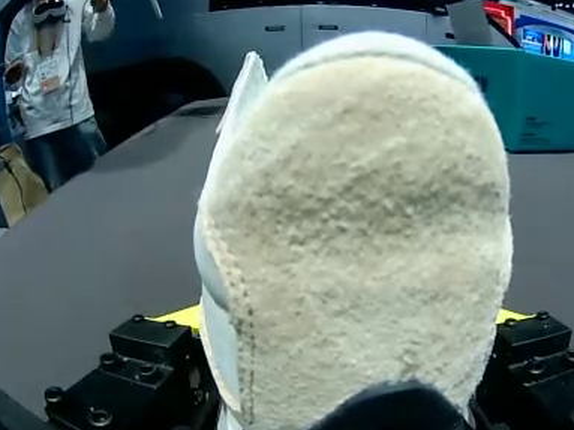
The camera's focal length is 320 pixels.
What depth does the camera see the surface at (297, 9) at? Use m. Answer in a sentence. In this image, the depth of the surface at (297, 9) is roughly 2.132 m.
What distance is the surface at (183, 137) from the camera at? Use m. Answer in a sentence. The surface at (183, 137) is at a depth of 0.510 m.
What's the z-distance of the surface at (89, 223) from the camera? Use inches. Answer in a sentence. The distance from the camera to the surface at (89, 223) is 10.4 in.
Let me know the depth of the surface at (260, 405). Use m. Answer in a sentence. From where the picture was taken, the surface at (260, 405) is about 0.059 m away.
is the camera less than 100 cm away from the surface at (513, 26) No.
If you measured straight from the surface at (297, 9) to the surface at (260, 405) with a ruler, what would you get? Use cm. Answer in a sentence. A straight line from the surface at (297, 9) to the surface at (260, 405) would be 264.7 cm long.
